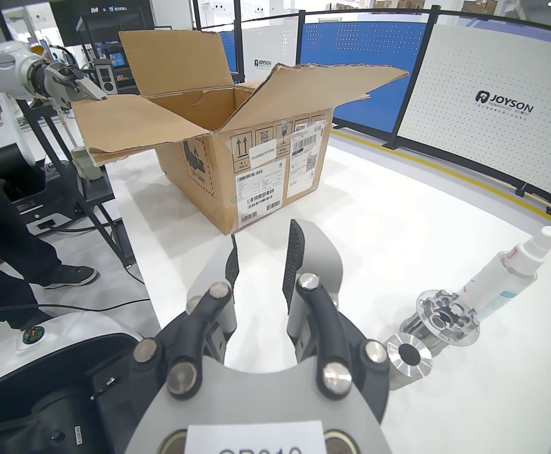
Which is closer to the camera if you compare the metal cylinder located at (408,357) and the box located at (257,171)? metal cylinder
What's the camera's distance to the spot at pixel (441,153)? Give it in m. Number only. 1.913
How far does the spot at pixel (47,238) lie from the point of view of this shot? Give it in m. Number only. 1.357
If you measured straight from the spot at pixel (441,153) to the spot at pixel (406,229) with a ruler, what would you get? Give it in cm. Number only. 223.2
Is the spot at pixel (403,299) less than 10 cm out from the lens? Nope.
